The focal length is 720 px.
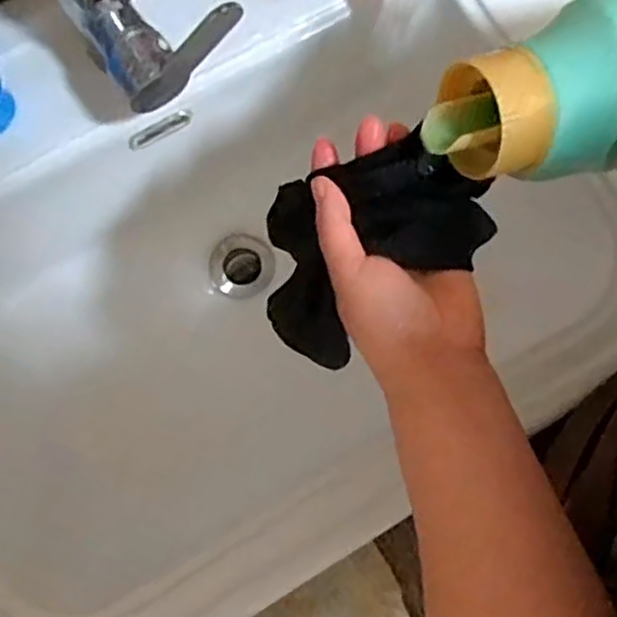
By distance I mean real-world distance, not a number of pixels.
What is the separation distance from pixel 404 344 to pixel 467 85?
5.21 inches

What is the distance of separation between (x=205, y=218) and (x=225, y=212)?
2.2 centimetres

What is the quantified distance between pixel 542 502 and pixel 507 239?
0.796 feet

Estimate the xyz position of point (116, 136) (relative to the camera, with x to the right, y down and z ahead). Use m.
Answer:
(-0.144, -0.131, 0.566)

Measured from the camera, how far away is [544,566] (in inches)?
11.77

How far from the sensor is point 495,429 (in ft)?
1.094

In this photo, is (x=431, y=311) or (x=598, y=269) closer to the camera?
(x=431, y=311)

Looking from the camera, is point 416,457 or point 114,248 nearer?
point 416,457

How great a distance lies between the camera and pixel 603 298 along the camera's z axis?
50.4cm

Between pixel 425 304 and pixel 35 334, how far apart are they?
1.316 feet

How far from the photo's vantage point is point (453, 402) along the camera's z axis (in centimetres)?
33.5

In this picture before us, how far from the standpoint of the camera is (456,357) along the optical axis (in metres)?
0.350

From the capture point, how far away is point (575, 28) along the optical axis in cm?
32.3

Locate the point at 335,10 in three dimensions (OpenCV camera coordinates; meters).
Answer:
(0.023, -0.238, 0.577)

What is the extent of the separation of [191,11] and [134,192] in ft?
0.565

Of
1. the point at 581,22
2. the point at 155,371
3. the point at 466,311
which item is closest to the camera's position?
the point at 581,22

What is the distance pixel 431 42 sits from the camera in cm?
59.0

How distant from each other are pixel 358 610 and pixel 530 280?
34.57 inches

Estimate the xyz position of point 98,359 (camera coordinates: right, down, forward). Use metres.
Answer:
(-0.182, 0.045, 0.649)

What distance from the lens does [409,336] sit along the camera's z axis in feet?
1.138

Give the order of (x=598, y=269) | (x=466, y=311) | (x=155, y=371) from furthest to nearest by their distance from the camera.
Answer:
1. (x=155, y=371)
2. (x=598, y=269)
3. (x=466, y=311)

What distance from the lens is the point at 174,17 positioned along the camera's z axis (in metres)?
0.589

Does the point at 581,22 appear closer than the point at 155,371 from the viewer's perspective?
Yes
